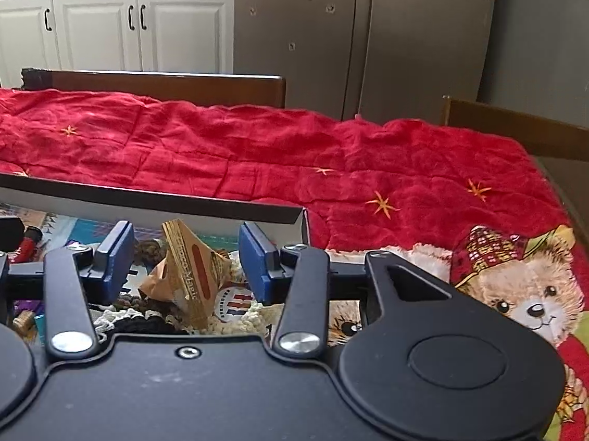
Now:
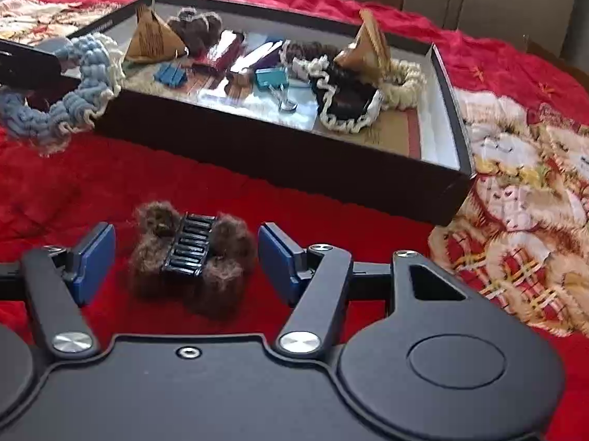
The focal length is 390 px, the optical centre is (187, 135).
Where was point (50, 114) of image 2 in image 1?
out of view
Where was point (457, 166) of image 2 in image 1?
out of view
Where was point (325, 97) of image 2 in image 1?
hidden
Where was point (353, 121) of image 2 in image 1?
hidden
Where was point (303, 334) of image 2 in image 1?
on the gripper
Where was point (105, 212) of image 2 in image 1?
out of view
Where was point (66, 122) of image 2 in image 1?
out of view
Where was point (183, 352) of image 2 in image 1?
on the gripper
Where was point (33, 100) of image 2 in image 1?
out of view
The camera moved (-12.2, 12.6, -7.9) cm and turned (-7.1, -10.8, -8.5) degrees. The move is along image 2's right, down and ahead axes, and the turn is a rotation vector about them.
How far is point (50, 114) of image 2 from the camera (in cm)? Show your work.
Match in image 1: out of view, so can't triangulate
Depth by eye ≈ 15.5 cm
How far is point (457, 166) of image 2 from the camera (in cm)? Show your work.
Match in image 1: out of view, so can't triangulate
Depth by eye ≈ 19.9 cm
